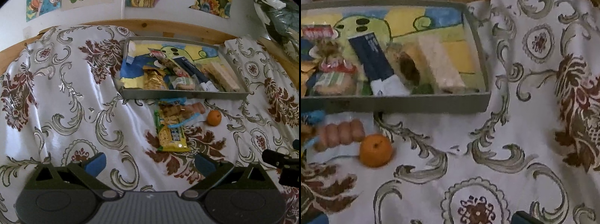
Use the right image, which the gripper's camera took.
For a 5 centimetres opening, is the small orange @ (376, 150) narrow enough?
yes
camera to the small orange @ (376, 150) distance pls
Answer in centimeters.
30.0
